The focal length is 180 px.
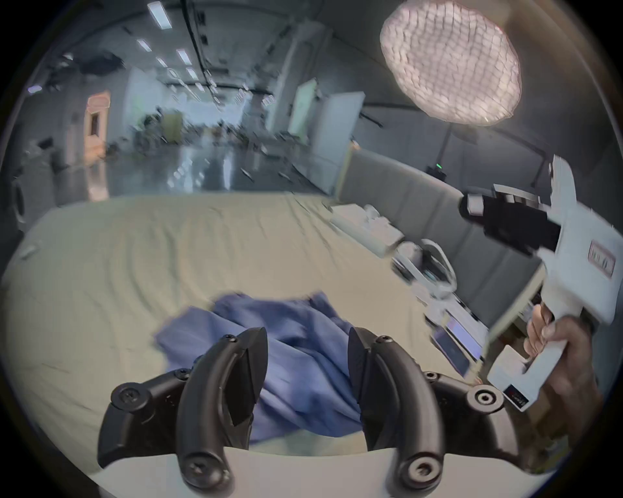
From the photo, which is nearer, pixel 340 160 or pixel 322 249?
pixel 322 249

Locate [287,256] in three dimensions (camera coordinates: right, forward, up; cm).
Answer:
(-6.9, 52.2, -1.9)

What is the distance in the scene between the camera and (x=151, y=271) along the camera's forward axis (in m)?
0.322

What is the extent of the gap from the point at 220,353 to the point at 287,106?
6.294 metres

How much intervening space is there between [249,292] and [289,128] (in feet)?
14.971

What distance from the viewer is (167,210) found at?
0.561 meters

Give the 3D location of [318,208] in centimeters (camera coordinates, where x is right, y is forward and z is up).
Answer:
(3.5, 93.9, 21.2)

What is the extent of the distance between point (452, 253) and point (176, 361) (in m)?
0.890

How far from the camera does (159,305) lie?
0.881ft

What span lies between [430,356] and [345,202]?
0.986 metres

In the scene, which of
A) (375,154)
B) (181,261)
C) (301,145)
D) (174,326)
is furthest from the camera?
(301,145)

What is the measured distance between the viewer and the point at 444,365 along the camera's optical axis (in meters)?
0.302

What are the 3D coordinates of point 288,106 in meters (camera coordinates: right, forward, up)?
(-0.713, 4.496, 4.398)

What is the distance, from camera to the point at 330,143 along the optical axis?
2823mm

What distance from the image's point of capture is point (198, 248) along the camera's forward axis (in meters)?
0.443

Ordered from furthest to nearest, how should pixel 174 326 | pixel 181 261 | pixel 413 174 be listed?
pixel 413 174, pixel 181 261, pixel 174 326

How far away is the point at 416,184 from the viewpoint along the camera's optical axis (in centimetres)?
71.0

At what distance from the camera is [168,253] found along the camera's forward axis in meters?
0.389

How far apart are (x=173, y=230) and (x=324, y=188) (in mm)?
2843

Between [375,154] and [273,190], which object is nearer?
[375,154]

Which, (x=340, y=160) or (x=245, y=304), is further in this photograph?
(x=340, y=160)

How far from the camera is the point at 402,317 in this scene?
1.378ft

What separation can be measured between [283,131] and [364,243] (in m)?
5.650
